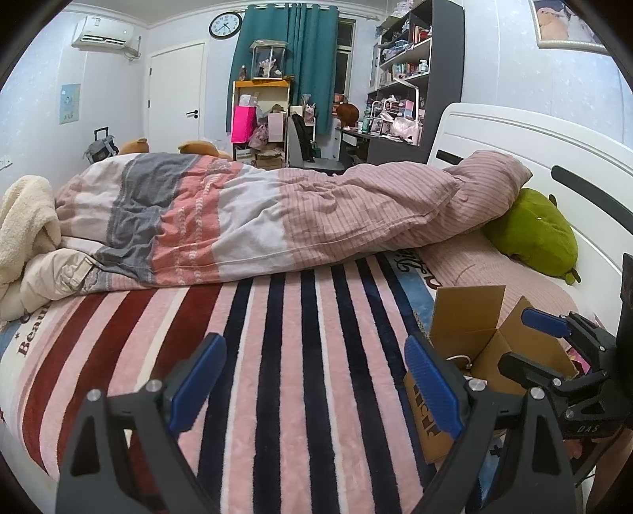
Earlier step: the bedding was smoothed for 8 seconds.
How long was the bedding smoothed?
It was smoothed for 8 seconds.
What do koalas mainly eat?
Eucalyptus leaves
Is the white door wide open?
No, it's closed.
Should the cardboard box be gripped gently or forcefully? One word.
Gently
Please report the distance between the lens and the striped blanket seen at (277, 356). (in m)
0.365m
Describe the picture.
Black gripper arms with blue pads reach over an unmade bed with striped bedding, a cardboard box and a green plush toy, with shelves and teal curtains behind.
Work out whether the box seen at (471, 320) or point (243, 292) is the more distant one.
point (243, 292)
